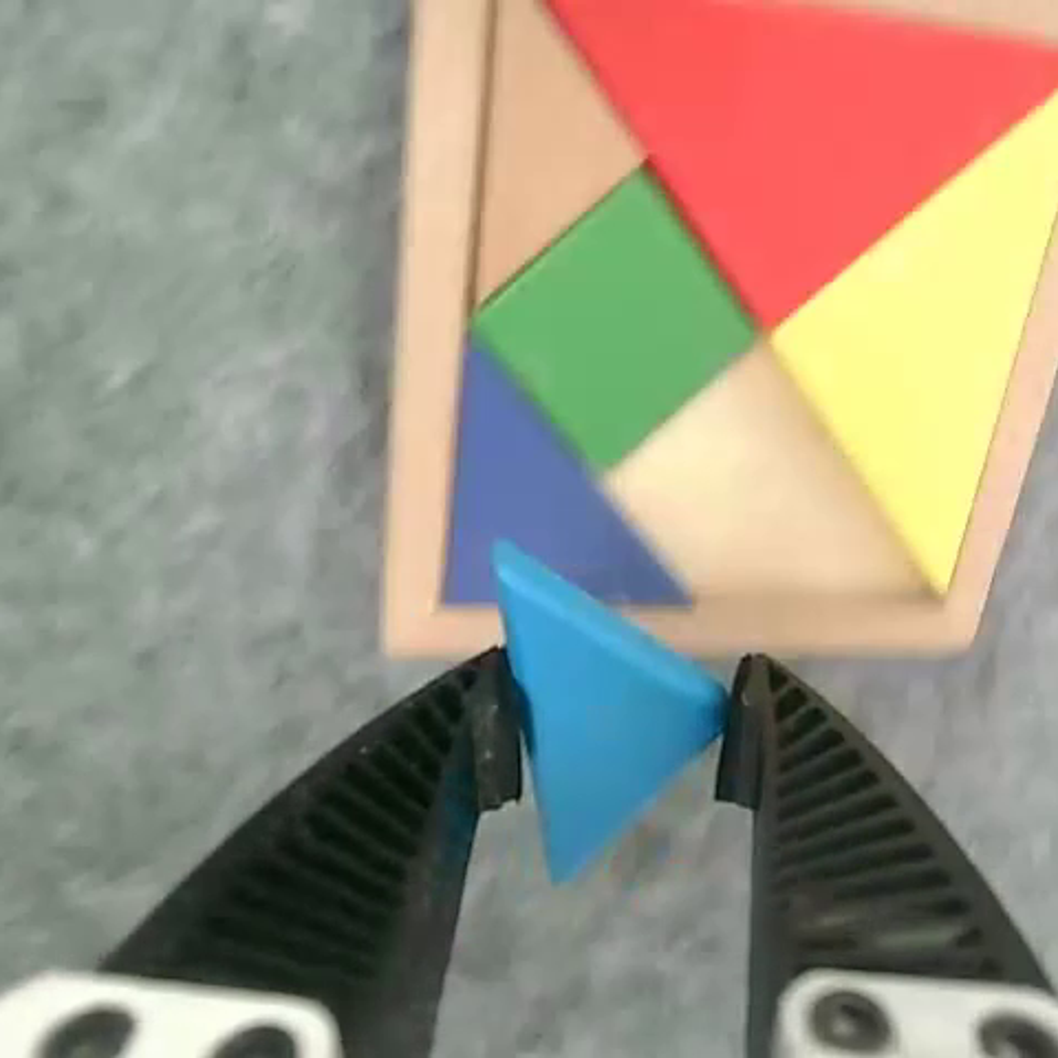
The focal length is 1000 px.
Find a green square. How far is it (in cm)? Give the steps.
Position in the image: (613, 329)
Edges: (532, 398), (701, 250)
Apparent size = sqrt((701 - 532)^2 + (398 - 250)^2) = 225 px
True size: about 3.9 cm
Depth = focal length * true size / apparent size = 1000 * 3.9 / 225 = 17.3 cm
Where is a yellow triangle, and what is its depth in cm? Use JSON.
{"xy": [902, 351], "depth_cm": 19.3}
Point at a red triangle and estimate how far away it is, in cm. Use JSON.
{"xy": [794, 122], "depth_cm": 16.8}
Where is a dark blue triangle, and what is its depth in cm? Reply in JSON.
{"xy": [525, 490], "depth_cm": 18.3}
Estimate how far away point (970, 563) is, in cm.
21.9
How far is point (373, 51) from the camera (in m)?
0.152
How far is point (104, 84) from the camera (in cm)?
14.4
